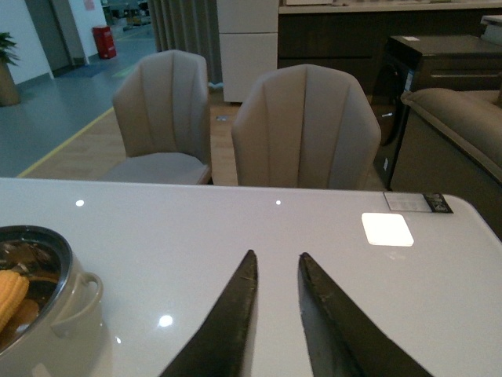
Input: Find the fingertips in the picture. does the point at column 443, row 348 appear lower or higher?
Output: lower
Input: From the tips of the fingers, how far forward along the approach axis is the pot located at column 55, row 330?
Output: about 13.7 centimeters
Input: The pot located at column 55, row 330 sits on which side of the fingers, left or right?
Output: left
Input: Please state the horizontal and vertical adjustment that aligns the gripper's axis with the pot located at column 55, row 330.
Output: 21.9 centimeters to the left; 22.5 centimeters down
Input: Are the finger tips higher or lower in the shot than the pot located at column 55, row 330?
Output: higher
